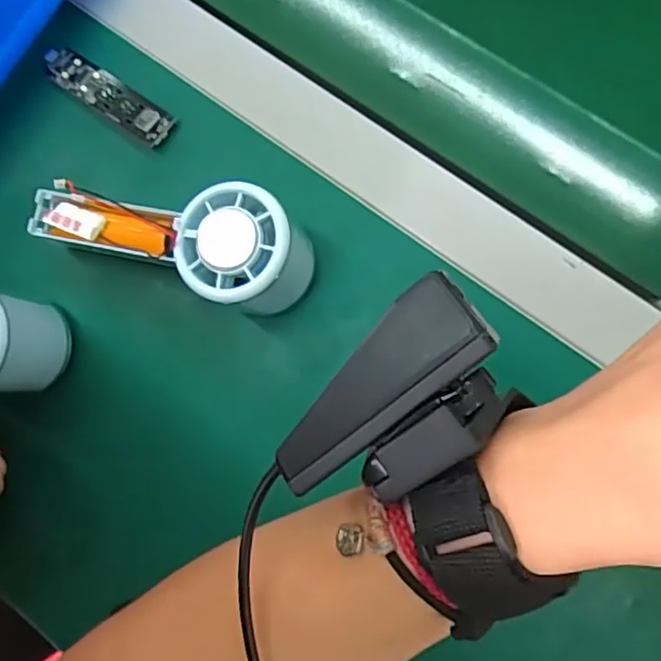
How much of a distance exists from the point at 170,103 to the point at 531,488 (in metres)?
0.314

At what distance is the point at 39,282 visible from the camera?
0.369 meters

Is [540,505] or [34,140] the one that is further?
[34,140]

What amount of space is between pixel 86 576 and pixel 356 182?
27.6 cm

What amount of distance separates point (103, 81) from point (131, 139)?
4.0cm

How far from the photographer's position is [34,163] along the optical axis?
1.242ft

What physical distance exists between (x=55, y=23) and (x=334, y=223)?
0.704ft

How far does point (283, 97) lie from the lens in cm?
36.8

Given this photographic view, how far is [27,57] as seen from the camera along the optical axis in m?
0.382

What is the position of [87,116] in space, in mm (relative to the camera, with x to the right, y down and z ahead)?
(-145, -127, 378)

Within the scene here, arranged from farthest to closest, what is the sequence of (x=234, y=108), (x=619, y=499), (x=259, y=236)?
(x=234, y=108) > (x=259, y=236) > (x=619, y=499)

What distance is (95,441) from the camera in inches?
14.89

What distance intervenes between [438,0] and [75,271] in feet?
2.821

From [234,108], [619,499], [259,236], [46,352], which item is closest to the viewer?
[619,499]

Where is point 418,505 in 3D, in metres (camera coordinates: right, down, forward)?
(0.024, 0.046, 0.169)

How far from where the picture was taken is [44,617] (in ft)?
1.186

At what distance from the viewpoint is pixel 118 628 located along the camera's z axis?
25.4 cm

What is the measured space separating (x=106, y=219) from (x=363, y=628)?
0.795 feet

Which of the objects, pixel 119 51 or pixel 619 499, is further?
pixel 119 51

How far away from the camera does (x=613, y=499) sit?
148mm

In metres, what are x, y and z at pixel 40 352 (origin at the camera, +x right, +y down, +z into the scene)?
(-0.152, 0.011, 0.332)

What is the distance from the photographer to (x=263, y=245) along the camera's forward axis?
297 mm

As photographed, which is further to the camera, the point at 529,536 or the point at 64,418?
the point at 64,418
